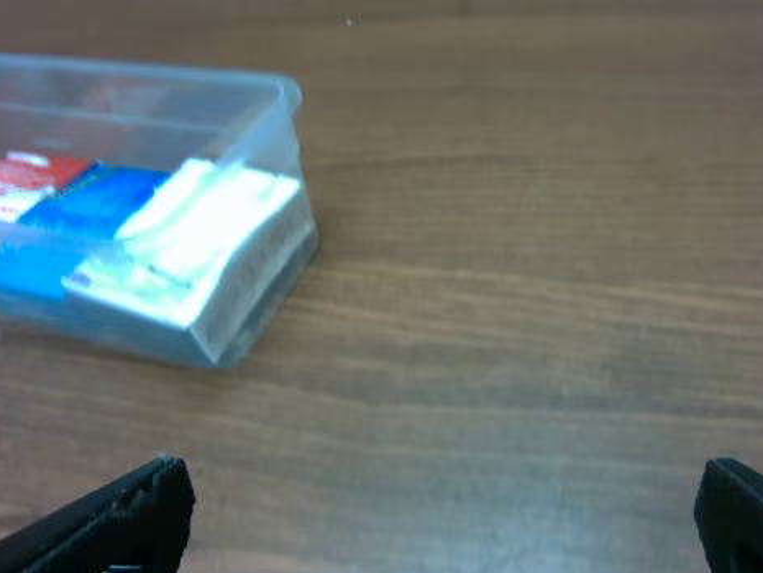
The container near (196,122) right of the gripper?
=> No.
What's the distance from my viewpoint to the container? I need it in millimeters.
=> 304 millimeters.
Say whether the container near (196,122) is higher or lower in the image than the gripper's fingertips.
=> Higher.
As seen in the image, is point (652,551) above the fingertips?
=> No.
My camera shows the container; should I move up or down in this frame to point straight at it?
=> Up.
